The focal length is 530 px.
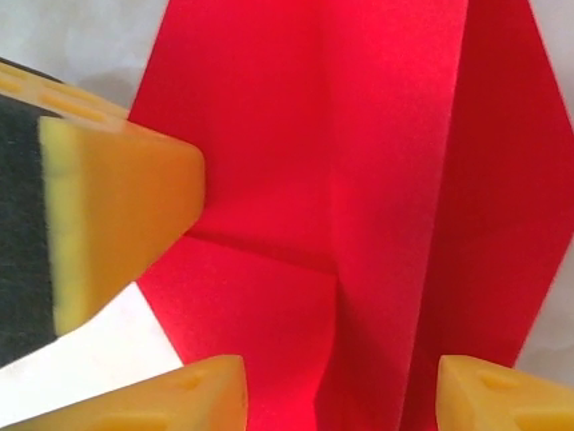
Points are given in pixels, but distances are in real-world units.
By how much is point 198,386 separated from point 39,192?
0.036 m

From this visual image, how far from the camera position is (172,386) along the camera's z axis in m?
0.081

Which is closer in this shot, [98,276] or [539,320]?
[98,276]

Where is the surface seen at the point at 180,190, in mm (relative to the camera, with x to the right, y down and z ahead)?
(-21, -5, 106)

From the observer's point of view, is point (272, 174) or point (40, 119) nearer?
point (40, 119)

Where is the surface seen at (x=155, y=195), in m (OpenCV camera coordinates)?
(-0.023, -0.004, 0.095)

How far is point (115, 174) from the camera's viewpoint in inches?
3.24

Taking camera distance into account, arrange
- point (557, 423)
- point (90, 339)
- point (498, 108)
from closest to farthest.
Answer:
point (557, 423) → point (498, 108) → point (90, 339)

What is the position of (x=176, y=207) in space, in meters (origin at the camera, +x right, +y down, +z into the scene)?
(-0.021, -0.002, 0.105)

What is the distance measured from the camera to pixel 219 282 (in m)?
0.125

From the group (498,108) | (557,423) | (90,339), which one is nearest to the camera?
(557,423)

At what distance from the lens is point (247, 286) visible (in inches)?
4.85

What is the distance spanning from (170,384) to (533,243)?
0.078 metres

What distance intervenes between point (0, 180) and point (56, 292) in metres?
0.017

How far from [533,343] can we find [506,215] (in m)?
0.030

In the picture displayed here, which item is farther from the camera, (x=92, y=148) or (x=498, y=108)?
(x=498, y=108)

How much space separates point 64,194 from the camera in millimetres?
72

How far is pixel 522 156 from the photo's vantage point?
10.8 centimetres

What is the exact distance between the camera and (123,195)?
3.33 inches

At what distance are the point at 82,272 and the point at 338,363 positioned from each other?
0.065 m

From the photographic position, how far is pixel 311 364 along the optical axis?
0.122 metres

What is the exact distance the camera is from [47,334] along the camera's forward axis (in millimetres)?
75

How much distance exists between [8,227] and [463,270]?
8.5cm
